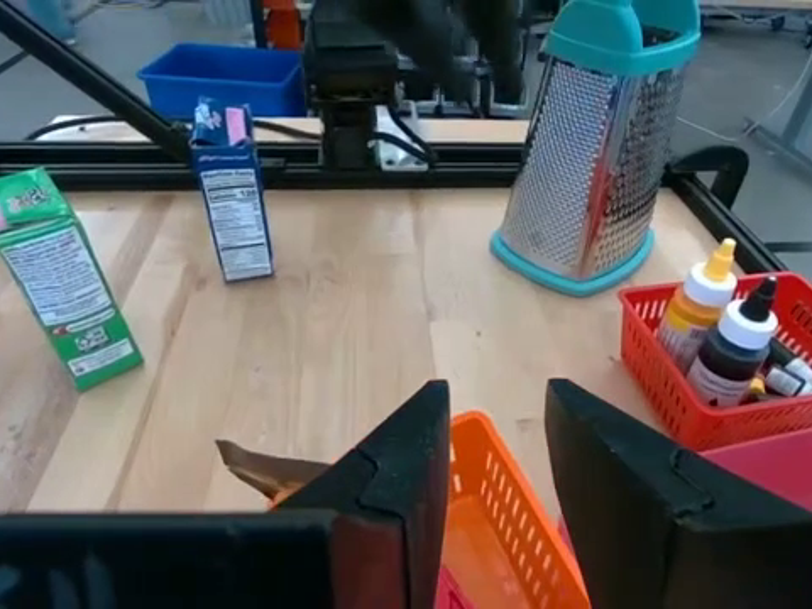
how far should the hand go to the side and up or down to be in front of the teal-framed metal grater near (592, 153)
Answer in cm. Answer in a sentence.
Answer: Translate 9.9 cm to the right and 2.0 cm up.
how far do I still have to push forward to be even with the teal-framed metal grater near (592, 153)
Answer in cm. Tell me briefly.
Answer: Approximately 32.3 cm.
